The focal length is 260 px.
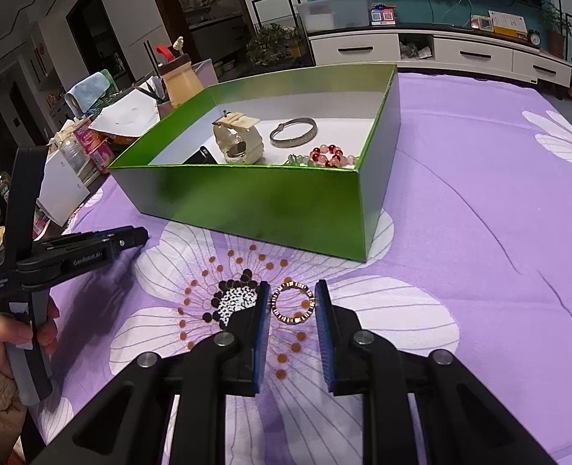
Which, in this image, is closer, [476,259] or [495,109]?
[476,259]

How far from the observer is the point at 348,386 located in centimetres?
6.3

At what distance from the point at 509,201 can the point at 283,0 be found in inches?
84.93

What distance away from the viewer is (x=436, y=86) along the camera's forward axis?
12.74 inches

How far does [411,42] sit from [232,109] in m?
1.670

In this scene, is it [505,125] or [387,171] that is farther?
[505,125]

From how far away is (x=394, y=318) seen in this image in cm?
13.6

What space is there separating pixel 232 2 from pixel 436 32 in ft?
10.453

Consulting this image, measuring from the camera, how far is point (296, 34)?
1518mm

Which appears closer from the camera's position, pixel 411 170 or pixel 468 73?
pixel 411 170

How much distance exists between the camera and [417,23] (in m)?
1.226

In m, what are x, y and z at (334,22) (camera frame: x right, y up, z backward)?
(0.305, 1.379, -1.282)

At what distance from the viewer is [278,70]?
1.475 m

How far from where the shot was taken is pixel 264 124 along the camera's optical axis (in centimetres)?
34.4

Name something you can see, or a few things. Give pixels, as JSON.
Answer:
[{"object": "red bead bracelet", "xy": [332, 156]}, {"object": "metal bangle", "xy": [293, 132]}, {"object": "gold beaded ring", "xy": [292, 301]}]

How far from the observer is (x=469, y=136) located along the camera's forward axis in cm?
22.2

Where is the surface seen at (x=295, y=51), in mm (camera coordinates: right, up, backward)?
(60, 1340, -1599)

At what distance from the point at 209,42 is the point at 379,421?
3.549m
